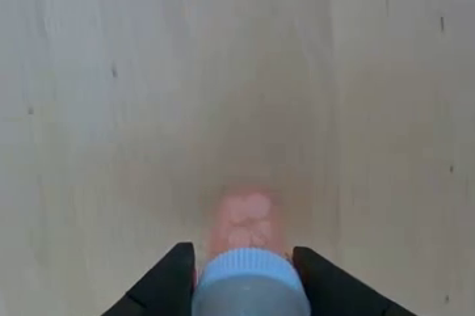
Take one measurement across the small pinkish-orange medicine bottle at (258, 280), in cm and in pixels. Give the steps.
Actual size ≈ 2.1 cm
Opposite edges: (198, 280), (299, 280)
Apparent size = 299 - 198 = 101 px
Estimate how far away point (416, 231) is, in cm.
14.5
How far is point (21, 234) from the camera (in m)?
0.155
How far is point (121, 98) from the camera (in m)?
0.142
